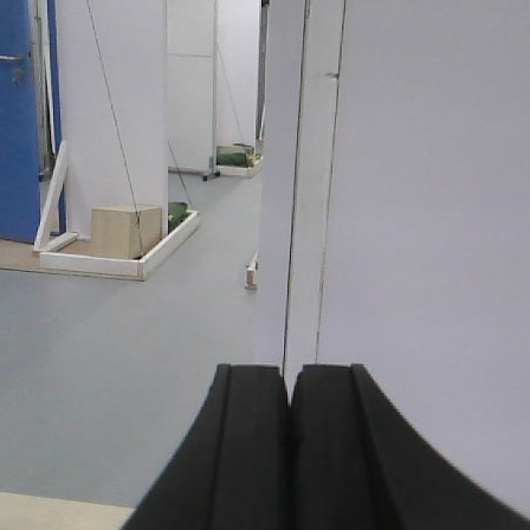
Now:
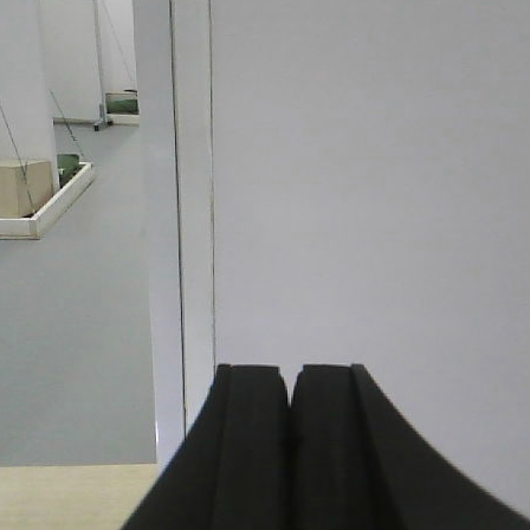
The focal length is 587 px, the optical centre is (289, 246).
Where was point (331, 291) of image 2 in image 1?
[437, 371]
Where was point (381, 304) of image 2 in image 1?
[491, 391]
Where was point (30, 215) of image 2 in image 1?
[139, 258]
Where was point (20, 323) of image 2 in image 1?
[120, 360]
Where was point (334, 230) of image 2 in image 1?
[444, 308]
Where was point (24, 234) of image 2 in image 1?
[131, 275]
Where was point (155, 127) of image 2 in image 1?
[275, 196]
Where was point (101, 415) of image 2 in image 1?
hidden
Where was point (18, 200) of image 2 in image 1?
[129, 243]
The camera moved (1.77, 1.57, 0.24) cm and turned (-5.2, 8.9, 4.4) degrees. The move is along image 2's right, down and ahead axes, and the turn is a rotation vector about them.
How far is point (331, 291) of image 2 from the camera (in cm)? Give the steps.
In image 1: (437, 371)
Lens distortion: small
Corrected for the turn = (437, 371) rotated by (5.2, -8.9, -4.4) degrees = (348, 306)
Shift in x = 348 - 331 = 17 px
Pixels from centre = 348 - 289 = 59 px
Depth = (focal length · move right - pixels from centre · move ahead) / shift = (587 · 1.77 - 59 · 0.24) / 17 = (1038.99 - 14.16) / 17 = 1024.83 / 17 = 60.3 cm
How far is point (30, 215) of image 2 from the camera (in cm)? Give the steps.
In image 1: (139, 258)
Lens distortion: small
Corrected for the turn = (139, 258) rotated by (5.2, -8.9, -4.4) degrees = (36, 220)
Shift in x = 36 - 30 = 6 px, too small to triangulate
Depth ≈ 276.4 cm
